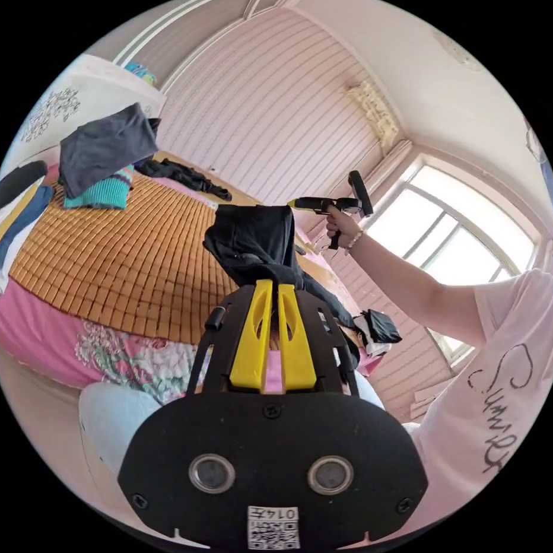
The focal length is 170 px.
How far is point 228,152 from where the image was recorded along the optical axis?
5.340ft

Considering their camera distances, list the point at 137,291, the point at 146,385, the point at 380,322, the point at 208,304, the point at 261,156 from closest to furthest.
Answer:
the point at 146,385
the point at 137,291
the point at 208,304
the point at 380,322
the point at 261,156

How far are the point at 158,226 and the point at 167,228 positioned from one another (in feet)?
0.118

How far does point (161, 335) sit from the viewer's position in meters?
0.287

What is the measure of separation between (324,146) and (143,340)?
2683mm

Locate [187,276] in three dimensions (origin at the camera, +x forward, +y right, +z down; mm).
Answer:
(456, -264, -2)

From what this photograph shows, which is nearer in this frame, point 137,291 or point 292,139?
point 137,291

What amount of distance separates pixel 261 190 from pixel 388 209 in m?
2.000

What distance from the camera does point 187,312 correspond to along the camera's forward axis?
1.230ft

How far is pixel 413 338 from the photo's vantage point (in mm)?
1390

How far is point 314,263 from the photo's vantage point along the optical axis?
1.544m

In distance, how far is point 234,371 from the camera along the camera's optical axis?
0.206ft

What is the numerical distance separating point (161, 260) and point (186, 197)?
0.622 meters

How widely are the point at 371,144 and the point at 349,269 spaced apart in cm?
210.1

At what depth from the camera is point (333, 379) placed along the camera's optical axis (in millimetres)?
59

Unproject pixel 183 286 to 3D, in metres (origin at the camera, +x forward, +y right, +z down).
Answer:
(0.422, -0.258, 0.026)

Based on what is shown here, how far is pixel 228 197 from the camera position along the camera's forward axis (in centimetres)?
131.7

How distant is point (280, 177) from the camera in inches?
80.54

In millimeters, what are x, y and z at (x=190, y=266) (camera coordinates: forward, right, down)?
(492, -273, -32)

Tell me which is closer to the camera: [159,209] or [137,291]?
[137,291]

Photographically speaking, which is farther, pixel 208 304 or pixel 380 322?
pixel 380 322

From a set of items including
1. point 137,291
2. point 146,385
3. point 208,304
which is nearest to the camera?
point 146,385

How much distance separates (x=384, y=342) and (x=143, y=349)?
1196 millimetres
